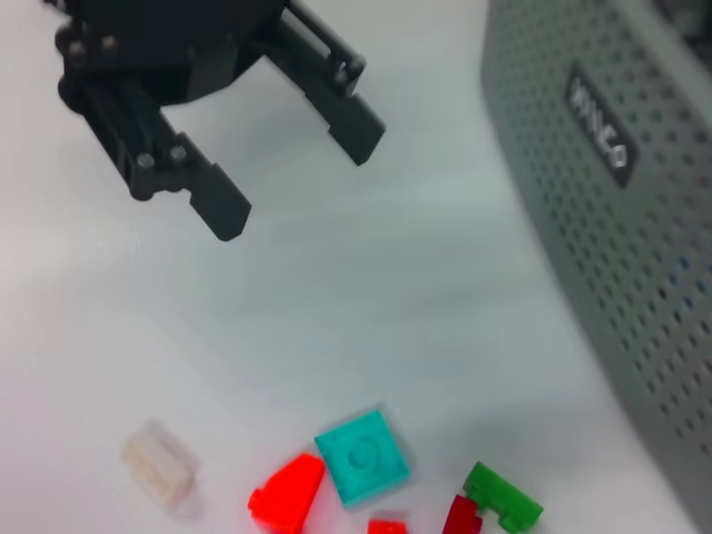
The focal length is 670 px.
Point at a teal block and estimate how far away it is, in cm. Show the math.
Location: (362, 455)
Opposite edges: (347, 424), (379, 493)
Size in the image = √((379 − 347)² + (493 − 424)²) = 76 px
Physical size ≈ 3.2 cm
Depth = focal length × physical size / size in the image = 670 × 3.2 / 76 = 28.2 cm
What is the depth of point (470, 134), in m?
0.40
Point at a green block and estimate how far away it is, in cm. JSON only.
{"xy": [485, 486], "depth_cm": 27.7}
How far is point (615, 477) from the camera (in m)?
0.29
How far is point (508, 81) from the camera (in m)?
0.34
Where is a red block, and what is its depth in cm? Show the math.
Location: (280, 505)
Opposite edges: (267, 483), (311, 501)
Size in the image = √((311 − 267)² + (501 − 483)²) = 48 px
Physical size ≈ 2.0 cm
Depth = focal length × physical size / size in the image = 670 × 2.0 / 48 = 27.9 cm
